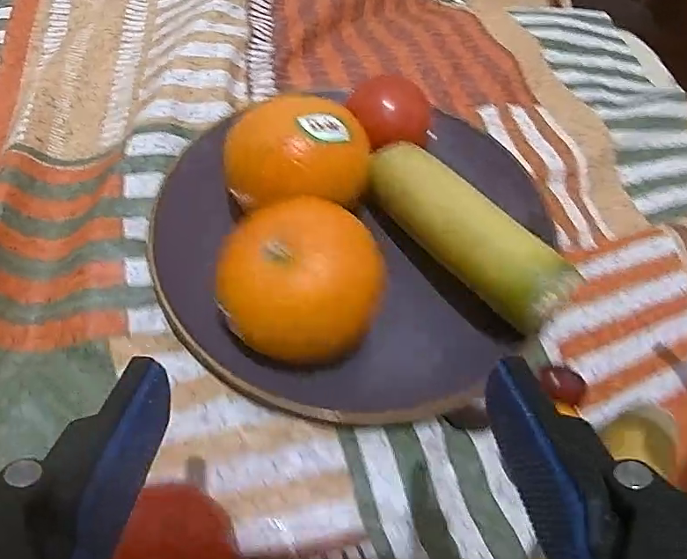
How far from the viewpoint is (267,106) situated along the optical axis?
0.754 feet

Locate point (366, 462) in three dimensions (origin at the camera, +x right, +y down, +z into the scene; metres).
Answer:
(0.009, 0.069, 0.196)

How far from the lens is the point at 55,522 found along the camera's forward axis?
0.222 feet

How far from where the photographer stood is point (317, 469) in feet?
0.634

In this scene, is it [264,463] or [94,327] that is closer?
[264,463]

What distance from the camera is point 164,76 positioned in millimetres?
280

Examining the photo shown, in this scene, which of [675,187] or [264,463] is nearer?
[264,463]

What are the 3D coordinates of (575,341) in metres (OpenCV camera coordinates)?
(0.107, 0.030, 0.234)

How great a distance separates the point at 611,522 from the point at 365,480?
13.2 cm

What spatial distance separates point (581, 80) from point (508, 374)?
1.081 feet

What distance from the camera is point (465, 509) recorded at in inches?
7.55

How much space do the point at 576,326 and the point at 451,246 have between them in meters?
0.076

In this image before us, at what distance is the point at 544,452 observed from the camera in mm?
86

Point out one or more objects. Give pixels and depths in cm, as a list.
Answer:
- plate [418, 362]: 21.9 cm

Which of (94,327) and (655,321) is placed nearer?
(94,327)

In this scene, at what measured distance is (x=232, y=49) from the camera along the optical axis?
11.99 inches

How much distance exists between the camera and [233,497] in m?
0.185

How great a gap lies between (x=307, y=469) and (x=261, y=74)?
0.230 m
